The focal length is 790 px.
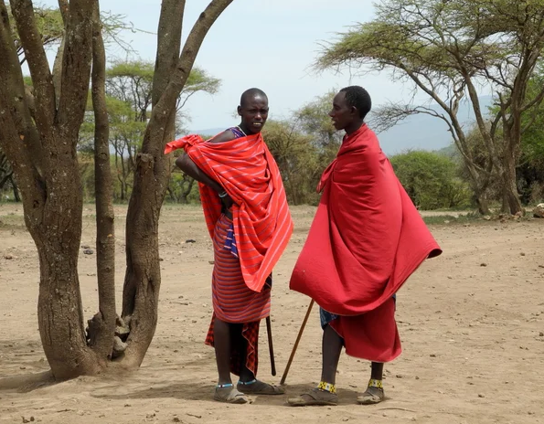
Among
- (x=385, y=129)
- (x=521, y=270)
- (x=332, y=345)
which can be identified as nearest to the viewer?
(x=332, y=345)

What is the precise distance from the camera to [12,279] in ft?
30.6

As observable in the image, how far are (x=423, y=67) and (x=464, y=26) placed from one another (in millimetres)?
2747

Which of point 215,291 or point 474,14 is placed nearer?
point 215,291

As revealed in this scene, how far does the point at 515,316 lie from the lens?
6885 mm

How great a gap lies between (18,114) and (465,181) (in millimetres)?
28147

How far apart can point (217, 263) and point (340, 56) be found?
1497 cm

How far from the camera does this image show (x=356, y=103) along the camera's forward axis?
13.2 ft

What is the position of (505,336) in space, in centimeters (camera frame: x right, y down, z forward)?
(180, 96, 608)

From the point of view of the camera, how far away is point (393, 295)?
13.2 feet

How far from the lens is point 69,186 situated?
14.3 feet

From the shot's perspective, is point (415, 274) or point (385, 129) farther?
point (385, 129)

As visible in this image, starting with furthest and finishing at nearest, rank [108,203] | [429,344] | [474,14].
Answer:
[474,14] > [429,344] > [108,203]

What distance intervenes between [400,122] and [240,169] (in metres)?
17.3

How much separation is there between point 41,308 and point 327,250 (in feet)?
5.65

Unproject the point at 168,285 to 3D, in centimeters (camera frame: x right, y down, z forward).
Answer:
(-115, 82, 877)

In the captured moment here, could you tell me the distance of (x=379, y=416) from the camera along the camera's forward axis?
3699 millimetres

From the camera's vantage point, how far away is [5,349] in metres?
5.86

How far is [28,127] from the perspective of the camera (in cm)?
443

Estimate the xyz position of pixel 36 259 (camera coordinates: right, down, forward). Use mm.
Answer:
(-3276, 667, 10932)

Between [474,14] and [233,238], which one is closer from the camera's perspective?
[233,238]

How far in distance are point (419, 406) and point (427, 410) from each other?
0.11m

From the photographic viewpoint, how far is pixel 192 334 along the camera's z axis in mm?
6352
